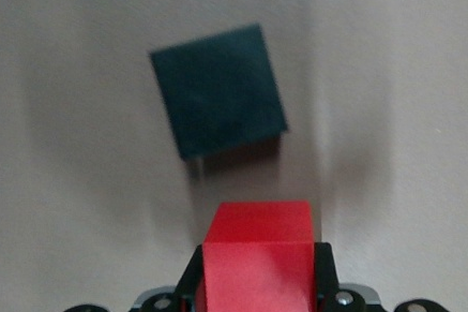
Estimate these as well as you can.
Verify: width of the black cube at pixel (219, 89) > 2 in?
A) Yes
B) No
B) No
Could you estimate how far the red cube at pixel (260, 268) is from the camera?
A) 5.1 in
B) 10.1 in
A) 5.1 in
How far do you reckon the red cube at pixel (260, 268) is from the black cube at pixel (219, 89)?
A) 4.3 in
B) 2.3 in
B) 2.3 in
